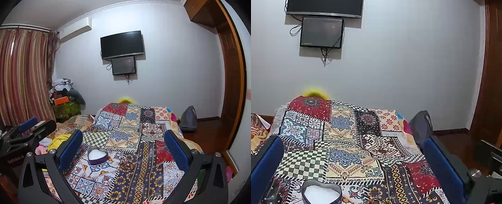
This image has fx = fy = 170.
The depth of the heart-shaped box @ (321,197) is 0.34 m.
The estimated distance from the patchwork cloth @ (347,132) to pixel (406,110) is 1.17 m.
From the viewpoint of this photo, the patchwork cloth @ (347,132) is 0.84 m away.
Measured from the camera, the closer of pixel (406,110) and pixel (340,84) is pixel (340,84).
